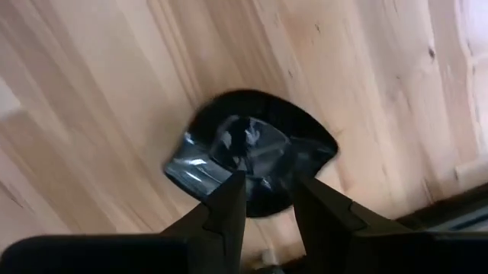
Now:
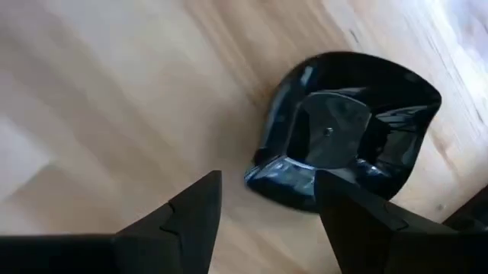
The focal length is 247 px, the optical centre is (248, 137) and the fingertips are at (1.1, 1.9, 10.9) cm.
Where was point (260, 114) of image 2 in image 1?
[194, 116]
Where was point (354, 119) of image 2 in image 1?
[273, 144]
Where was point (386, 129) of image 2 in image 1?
[294, 160]
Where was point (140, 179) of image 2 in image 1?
[91, 143]
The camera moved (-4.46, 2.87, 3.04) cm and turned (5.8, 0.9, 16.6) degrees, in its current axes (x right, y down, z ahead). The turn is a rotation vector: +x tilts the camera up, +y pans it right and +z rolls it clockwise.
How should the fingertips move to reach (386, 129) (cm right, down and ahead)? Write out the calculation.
Match in image 1: (294, 160)
Lens distortion: small
Corrected for the turn = (294, 160) rotated by (-5.8, -0.9, -16.6) degrees = (299, 171)
Shift in x = 299 - 386 = -87 px
Pixels from centre = 299 - 248 = 51 px
Depth = (focal length × move right - pixels from centre × move ahead) / shift = (247 × (-4.46) - 51 × 3.04) / (-87) = (-1101.62 - 155.04) / (-87) = -1256.66 / (-87) = 14.4 cm
Right of the camera = (x - centre x) × depth / focal length = (386 - 248) × 14.4 / 247 = 8.0 cm
Down from the camera = (y - centre y) × depth / focal length = (129 - 137) × 14.4 / 247 = -0.5 cm
From the fingertips = (right, down, depth) - fingertips = (8.0, -0.5, 14.4) - (1.1, 1.9, 10.9) = (6.9, -2.4, 3.5) cm
Is that point where the fingertips would close? no
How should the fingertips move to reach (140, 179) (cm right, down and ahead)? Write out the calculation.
Match in image 1: (91, 143)
Lens distortion: small
Corrected for the turn = (91, 143) rotated by (-5.8, -0.9, -16.6) degrees = (95, 215)
Shift in x = 95 - 140 = -45 px
Pixels from centre = 95 - 248 = -153 px
Depth = (focal length × move right - pixels from centre × move ahead) / shift = (247 × (-4.46) - (-153) × 3.04) / (-45) = (-1101.62 - (-465.12)) / (-45) = -636.5 / (-45) = 14.1 cm
Right of the camera = (x - centre x) × depth / focal length = (140 - 248) × 14.1 / 247 = -6.2 cm
Down from the camera = (y - centre y) × depth / focal length = (179 - 137) × 14.1 / 247 = 2.4 cm
From the fingertips = (right, down, depth) - fingertips = (-6.2, 2.4, 14.1) - (1.1, 1.9, 10.9) = (-7.3, 0.5, 3.2) cm
Is that point where the fingertips would close? no
